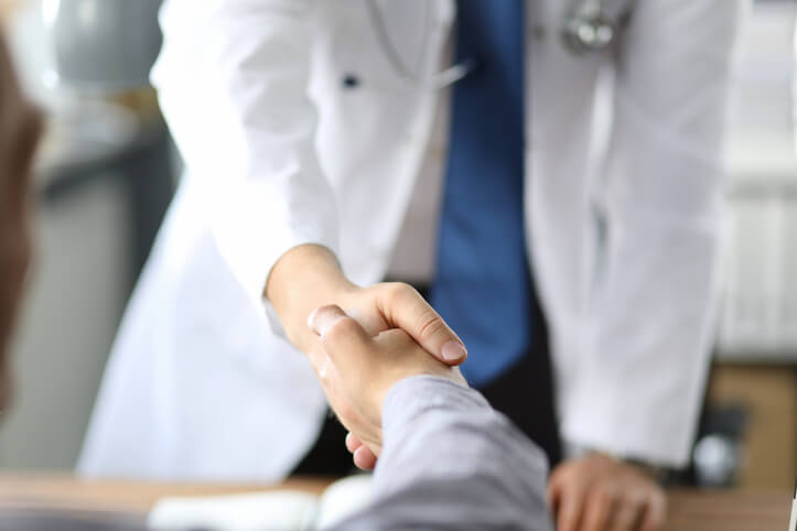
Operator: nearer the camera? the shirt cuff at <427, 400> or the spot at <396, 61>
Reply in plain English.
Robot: In the depth comparison of the shirt cuff at <427, 400> and the spot at <396, 61>, the closer one is the shirt cuff at <427, 400>.
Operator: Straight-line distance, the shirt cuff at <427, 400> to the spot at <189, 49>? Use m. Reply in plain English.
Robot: The segment joining the shirt cuff at <427, 400> and the spot at <189, 49> has a length of 0.52 metres.
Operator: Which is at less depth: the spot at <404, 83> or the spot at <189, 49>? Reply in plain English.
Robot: Weighing the spot at <404, 83> against the spot at <189, 49> for camera distance, the nearer is the spot at <189, 49>.
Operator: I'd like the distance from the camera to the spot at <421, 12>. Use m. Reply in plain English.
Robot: Relative to the camera, the spot at <421, 12> sits at a depth of 1.54 metres.
